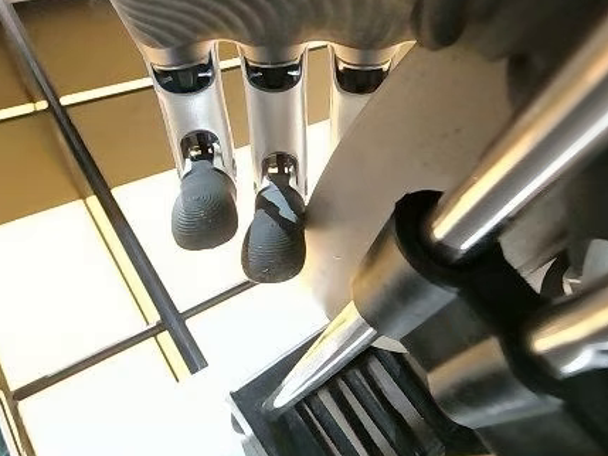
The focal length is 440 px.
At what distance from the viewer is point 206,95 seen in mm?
132

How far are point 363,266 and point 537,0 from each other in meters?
0.039

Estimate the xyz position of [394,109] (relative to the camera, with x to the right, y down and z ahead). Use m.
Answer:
(0.016, -0.020, 0.080)

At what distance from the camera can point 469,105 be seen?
0.068 meters

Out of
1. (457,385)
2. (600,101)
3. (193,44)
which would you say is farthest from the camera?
(193,44)

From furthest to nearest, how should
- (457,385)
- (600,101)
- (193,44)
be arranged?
1. (193,44)
2. (457,385)
3. (600,101)

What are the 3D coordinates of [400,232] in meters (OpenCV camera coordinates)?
(0.012, 0.001, 0.058)

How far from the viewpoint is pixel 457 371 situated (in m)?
0.059

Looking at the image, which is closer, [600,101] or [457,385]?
[600,101]

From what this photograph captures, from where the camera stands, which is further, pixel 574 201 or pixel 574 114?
pixel 574 201

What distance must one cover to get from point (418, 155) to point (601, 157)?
2.8 centimetres

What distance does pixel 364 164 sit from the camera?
0.092m

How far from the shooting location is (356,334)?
9.2 cm

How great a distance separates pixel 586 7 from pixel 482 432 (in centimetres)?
5.4

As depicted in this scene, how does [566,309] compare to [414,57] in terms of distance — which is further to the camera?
[414,57]

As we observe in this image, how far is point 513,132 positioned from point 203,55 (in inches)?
3.58

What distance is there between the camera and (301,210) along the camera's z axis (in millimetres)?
133

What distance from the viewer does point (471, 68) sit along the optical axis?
0.215 feet

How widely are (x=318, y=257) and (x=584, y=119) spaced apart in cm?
8.6

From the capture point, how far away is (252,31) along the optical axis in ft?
0.300

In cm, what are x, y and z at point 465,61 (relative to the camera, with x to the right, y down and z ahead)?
(2.3, -2.3, 6.5)

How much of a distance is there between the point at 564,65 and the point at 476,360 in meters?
0.034

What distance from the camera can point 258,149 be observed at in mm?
142
